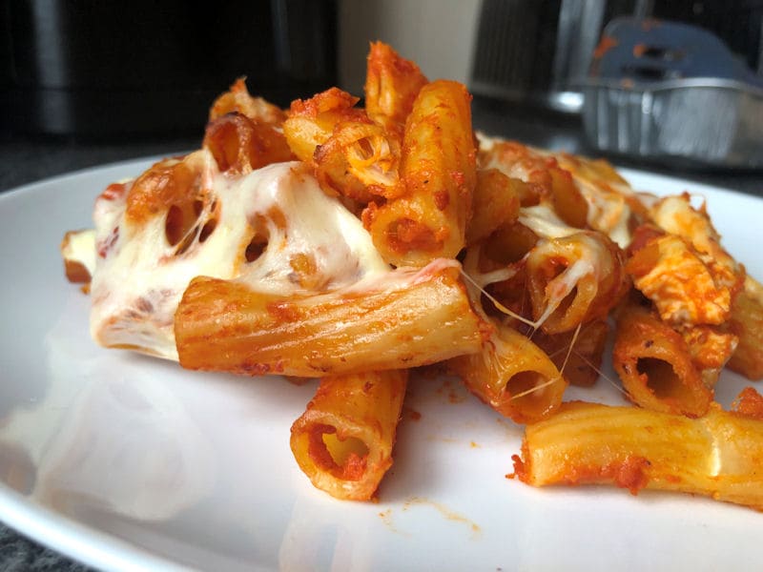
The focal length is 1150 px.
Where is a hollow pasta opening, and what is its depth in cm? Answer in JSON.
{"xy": [339, 453], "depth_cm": 17.9}
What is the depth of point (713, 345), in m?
0.202
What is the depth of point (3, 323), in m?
0.212
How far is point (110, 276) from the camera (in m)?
0.203
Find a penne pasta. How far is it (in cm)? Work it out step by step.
Location: (329, 325)
Edge pixels: (175, 334), (475, 316)
Span in the image = √((475 − 175)² + (334 − 316)²) = 301 px
Real span ≈ 4.6 cm
Distance = focal length × real span ÷ span in the image = 1150 × 4.6 ÷ 301 = 17.6 cm
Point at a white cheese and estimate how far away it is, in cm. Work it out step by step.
Location: (242, 202)
Edge pixels: (91, 291), (351, 214)
Span in the image = √((351 − 91)² + (291 − 214)²) = 271 px
Real span ≈ 4.5 cm
Distance = focal length × real span ÷ span in the image = 1150 × 4.5 ÷ 271 = 19.1 cm
